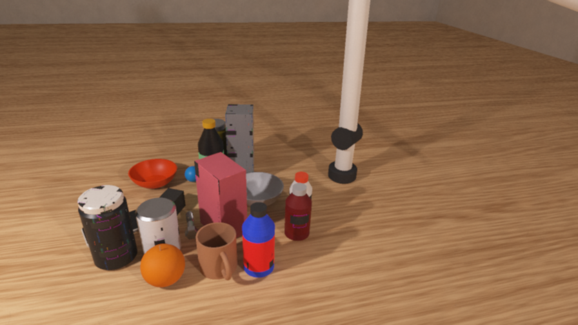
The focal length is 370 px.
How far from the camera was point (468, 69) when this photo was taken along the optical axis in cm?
209.3

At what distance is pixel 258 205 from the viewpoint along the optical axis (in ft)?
2.220

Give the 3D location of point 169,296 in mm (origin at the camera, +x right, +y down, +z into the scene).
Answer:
(-216, 242, 673)

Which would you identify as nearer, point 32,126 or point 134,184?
point 134,184

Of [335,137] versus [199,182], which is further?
[335,137]

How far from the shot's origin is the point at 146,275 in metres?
0.657

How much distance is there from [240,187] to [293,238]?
0.546 feet

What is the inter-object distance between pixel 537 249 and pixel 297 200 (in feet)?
1.780

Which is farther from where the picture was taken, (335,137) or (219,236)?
(335,137)

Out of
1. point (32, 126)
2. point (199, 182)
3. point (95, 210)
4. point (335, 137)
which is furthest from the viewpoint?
point (32, 126)

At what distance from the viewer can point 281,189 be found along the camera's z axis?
0.919 m

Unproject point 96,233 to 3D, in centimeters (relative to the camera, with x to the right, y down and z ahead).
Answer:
(-34.5, 12.6, 66.8)

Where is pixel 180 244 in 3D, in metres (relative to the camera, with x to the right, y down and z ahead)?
(-0.224, 0.169, 0.769)

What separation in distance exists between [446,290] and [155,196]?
691 mm

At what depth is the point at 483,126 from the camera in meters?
1.396

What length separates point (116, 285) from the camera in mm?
690

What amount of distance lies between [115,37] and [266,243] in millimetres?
2301

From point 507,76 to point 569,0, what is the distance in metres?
1.586

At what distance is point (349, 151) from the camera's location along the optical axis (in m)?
0.984

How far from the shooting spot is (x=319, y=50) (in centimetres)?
235.1

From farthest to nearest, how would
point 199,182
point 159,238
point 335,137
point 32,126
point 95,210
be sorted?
point 32,126 → point 335,137 → point 199,182 → point 159,238 → point 95,210

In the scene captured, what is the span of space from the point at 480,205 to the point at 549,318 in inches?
13.30

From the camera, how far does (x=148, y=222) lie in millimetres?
690
